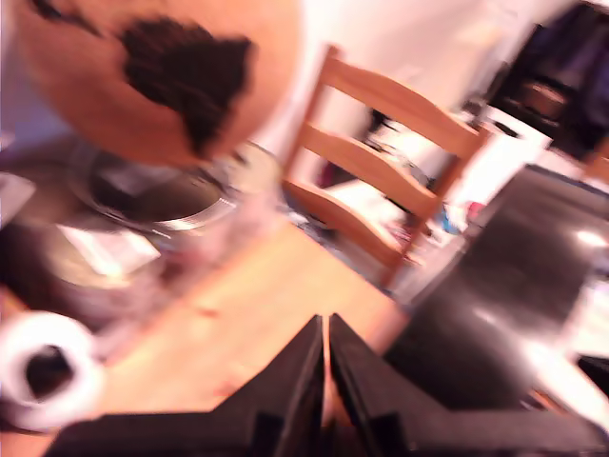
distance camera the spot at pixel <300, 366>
9.7cm
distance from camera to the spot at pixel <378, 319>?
61.4cm
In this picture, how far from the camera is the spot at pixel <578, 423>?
5.4cm
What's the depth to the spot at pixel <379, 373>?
9.3cm
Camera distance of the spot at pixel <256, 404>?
8.2cm
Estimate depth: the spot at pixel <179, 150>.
41.4cm
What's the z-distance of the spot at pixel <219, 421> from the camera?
5.7cm
